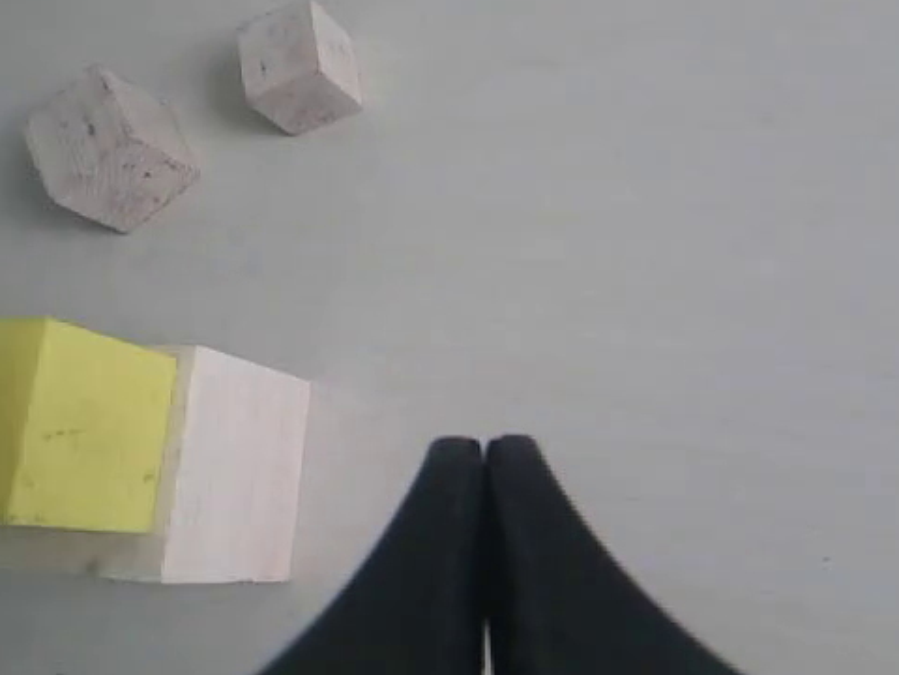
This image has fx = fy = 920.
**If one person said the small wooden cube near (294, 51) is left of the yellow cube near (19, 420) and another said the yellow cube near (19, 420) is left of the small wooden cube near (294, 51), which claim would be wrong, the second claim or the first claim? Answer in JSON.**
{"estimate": "the first claim"}

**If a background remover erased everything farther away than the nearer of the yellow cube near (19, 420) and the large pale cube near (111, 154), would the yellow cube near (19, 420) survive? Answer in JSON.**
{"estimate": "yes"}

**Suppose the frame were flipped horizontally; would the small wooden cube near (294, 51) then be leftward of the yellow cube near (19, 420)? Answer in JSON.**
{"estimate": "yes"}

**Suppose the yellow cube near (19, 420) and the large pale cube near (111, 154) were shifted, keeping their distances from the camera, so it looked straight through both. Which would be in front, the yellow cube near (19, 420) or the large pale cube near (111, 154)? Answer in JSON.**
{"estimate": "the yellow cube"}

